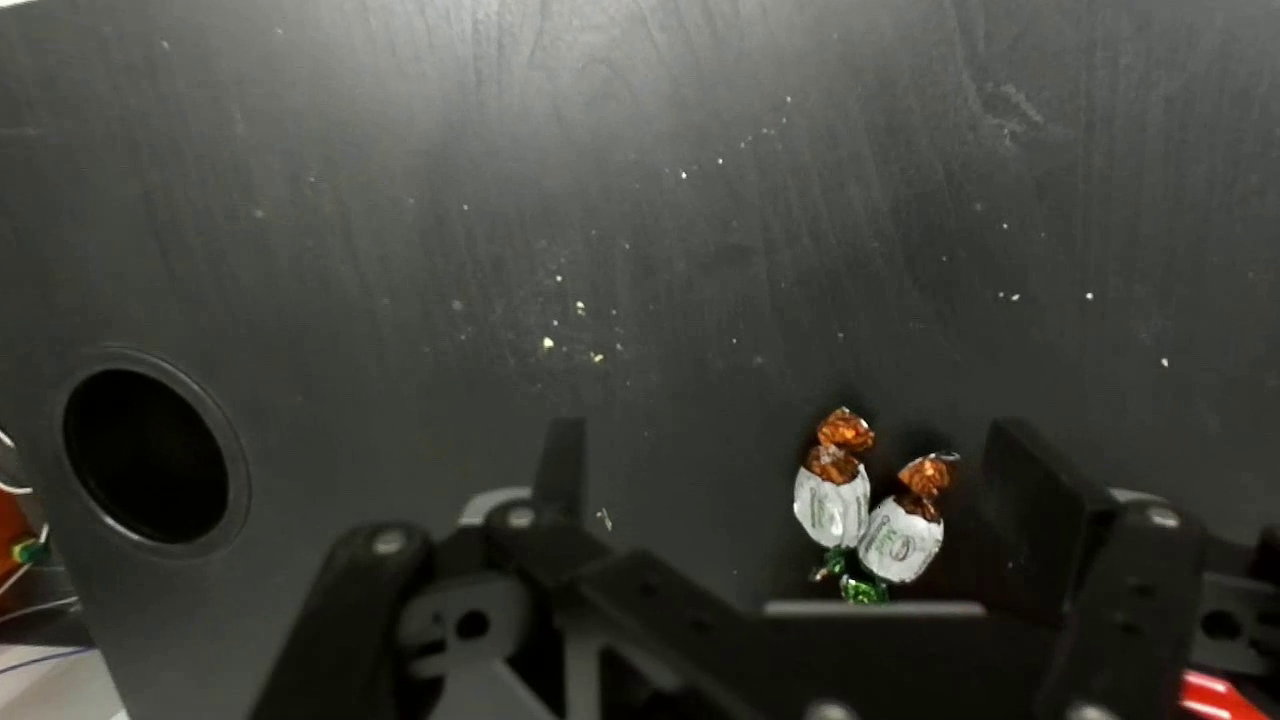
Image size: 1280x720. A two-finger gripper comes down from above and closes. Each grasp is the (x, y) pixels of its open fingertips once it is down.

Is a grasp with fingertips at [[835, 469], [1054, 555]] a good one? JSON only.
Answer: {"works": false, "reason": "finger_hits_object"}

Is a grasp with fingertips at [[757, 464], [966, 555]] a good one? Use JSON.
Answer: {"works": true}

